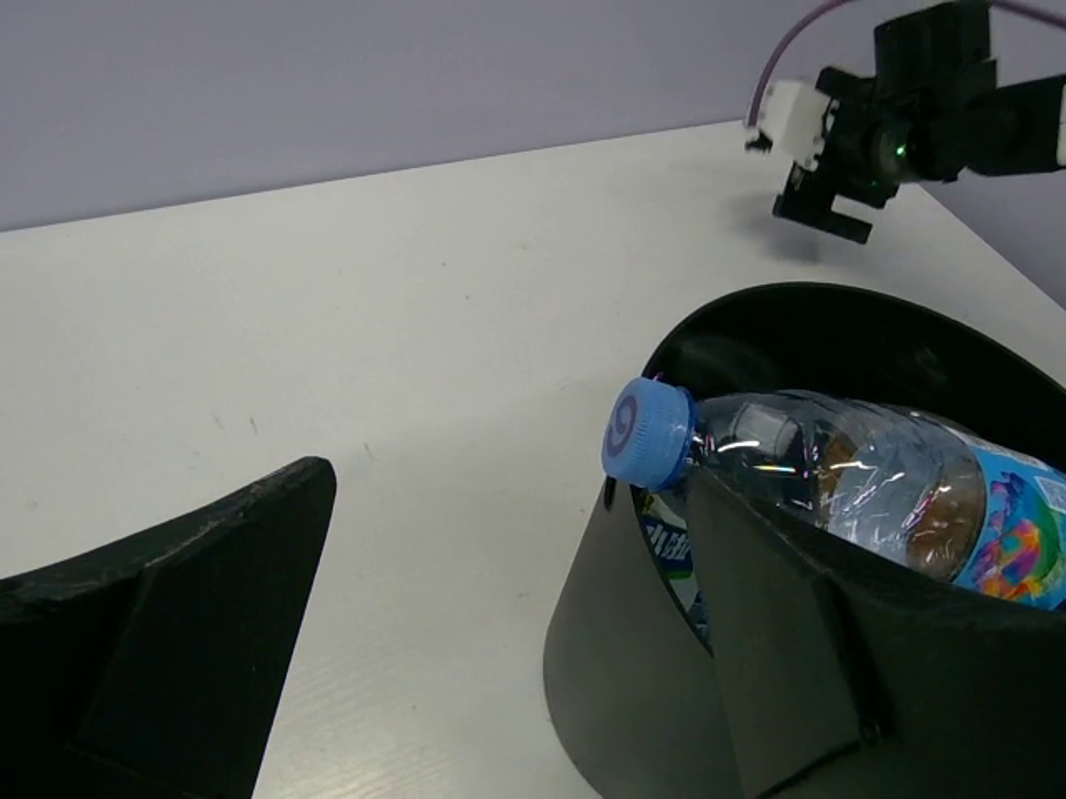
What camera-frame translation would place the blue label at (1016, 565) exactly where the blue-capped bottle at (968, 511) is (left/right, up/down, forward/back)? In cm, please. left 1.4 cm; up 1.5 cm; back 0.1 cm
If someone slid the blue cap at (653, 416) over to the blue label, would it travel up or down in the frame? down
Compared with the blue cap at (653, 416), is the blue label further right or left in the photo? right
